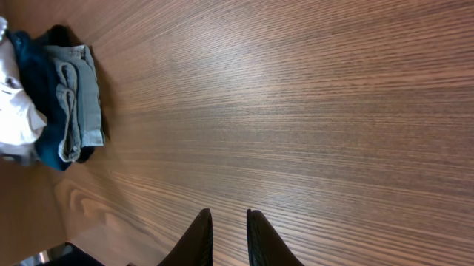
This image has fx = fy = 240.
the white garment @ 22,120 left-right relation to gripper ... Left
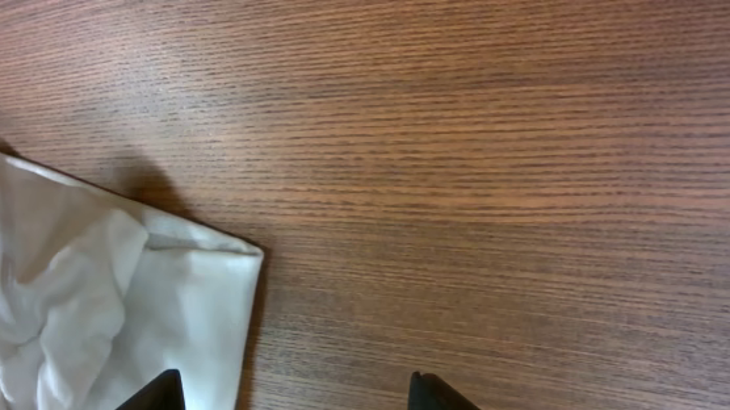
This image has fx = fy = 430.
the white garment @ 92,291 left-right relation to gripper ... Left
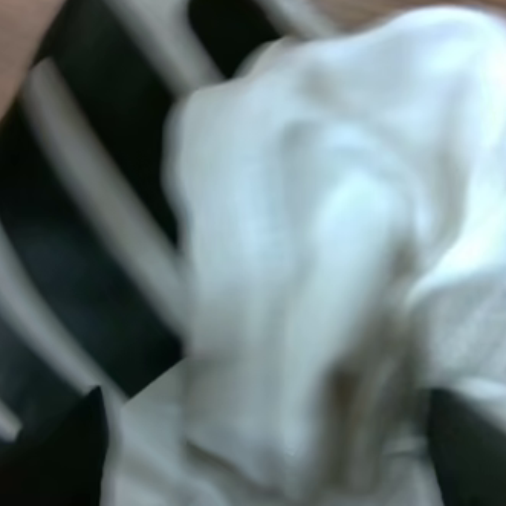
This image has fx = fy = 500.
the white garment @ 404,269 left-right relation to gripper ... Right
